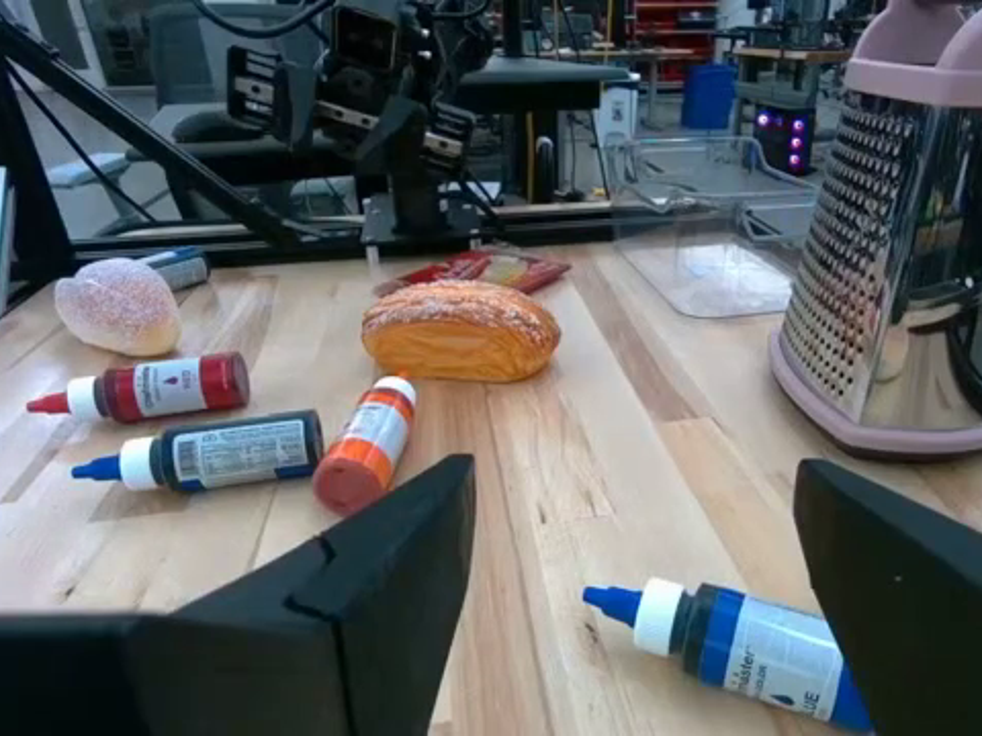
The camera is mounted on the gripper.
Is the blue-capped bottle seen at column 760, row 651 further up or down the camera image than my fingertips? down
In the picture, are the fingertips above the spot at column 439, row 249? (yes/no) no
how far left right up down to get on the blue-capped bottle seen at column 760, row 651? right 54 mm / down 118 mm
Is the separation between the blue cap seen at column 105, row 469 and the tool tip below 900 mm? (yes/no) yes
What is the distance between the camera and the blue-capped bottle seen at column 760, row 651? 233 mm
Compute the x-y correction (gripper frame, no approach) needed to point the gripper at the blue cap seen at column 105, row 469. left 255 mm / down 111 mm
